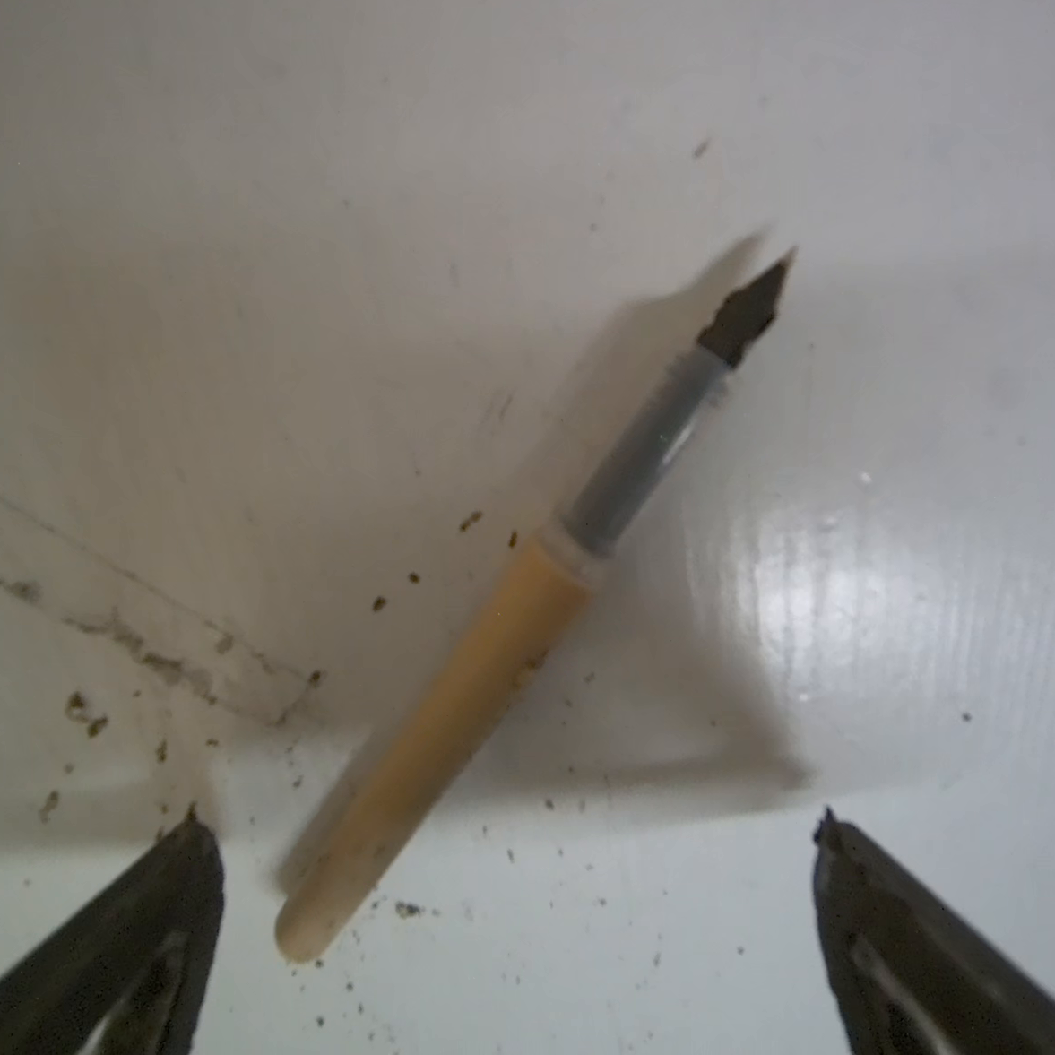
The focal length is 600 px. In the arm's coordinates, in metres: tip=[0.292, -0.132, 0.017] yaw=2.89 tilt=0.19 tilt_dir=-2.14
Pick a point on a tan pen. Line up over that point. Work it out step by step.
Tan pen: pixel (469, 707)
Where the gripper would land: (511, 815)
Error right in the image ~ -0.007 m
Error up in the image ~ 0.026 m
Image right, in the arm's axes = (cos(yaw), sin(yaw)) = (cos(2.89), sin(2.89)) = (-0.969, 0.249)
Image up, in the arm's axes = (-sin(yaw), cos(yaw)) = (-0.249, -0.969)
Move = error right * image right + error up * image up = -0.007 * (-0.969, 0.249) + 0.026 * (-0.249, -0.969) = (0.000, -0.027) m
Target = tip + move = (0.292, -0.132) + (0.000, -0.027) = (0.292, -0.159) m
Length of the move = sqrt(0.000**2 + (-0.027)**2) = 0.027 m
Lined up before the move (within 0.02 m)? 0.027 >= 0.02, so no
